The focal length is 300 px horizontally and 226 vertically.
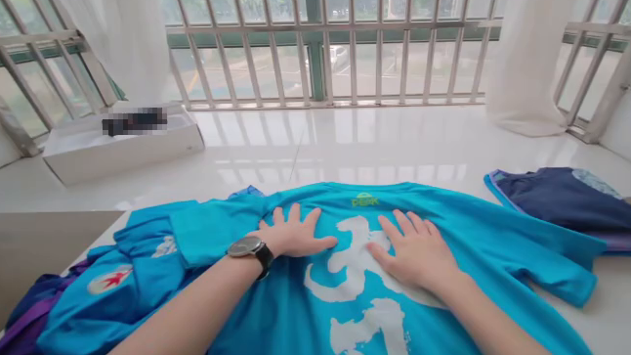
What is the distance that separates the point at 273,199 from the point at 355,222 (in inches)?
6.67

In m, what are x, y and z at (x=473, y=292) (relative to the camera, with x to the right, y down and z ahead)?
(0.190, 0.174, 0.398)

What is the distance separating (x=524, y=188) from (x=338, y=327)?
0.419 metres

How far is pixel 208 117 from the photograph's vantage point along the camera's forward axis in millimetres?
1379

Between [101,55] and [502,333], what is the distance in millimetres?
1484

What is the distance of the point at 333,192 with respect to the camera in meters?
0.649

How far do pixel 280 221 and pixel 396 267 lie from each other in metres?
0.212

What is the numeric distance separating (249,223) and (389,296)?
0.248 meters

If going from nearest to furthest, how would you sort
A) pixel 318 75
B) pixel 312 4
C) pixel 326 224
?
pixel 326 224 < pixel 312 4 < pixel 318 75

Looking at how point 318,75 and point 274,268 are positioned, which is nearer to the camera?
point 274,268

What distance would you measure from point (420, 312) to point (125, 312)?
33.6cm

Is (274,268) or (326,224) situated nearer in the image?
(274,268)

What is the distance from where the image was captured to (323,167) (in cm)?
157.6

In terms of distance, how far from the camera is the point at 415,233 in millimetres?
521

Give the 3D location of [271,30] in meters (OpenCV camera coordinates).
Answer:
(-0.166, -0.701, 0.992)

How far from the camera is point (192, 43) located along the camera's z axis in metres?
1.047

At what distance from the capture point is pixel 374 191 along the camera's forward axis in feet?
2.047

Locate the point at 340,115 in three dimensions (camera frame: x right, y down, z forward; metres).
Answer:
(0.105, -0.351, 1.260)

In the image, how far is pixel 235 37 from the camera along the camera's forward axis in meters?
1.030

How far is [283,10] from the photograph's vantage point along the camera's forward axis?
94.9cm

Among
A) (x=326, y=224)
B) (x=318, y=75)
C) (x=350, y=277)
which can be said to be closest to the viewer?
(x=350, y=277)

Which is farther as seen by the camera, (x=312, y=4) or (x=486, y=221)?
(x=312, y=4)

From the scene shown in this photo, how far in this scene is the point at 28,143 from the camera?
106.6 centimetres
